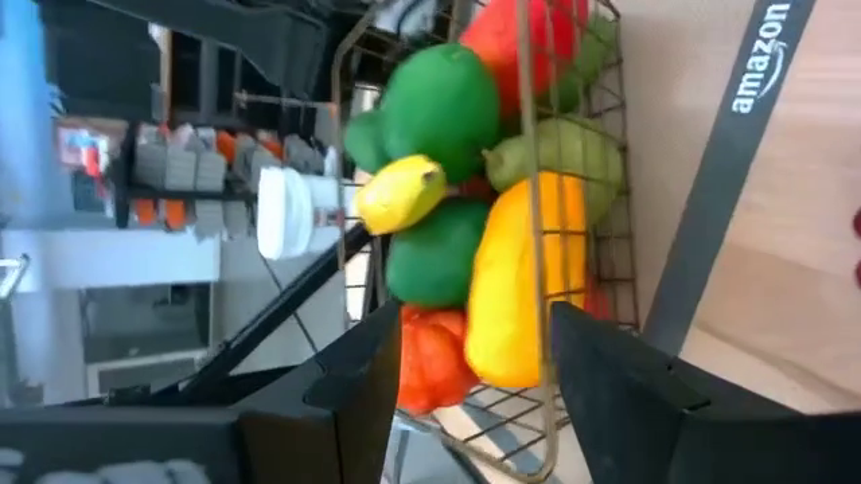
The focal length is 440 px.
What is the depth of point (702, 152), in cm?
24.1
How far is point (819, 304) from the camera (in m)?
0.200
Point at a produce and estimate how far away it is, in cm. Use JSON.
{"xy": [432, 250], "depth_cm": 25.5}
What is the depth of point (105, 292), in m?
4.514
